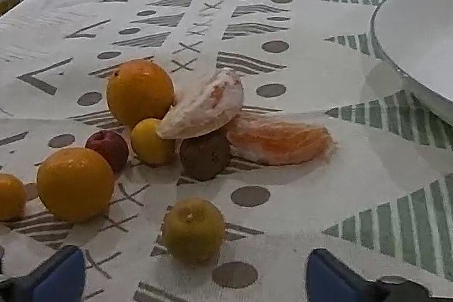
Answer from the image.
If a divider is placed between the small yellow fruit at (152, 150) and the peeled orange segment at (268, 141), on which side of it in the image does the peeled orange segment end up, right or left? right
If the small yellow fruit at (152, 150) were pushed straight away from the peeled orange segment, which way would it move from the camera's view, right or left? left
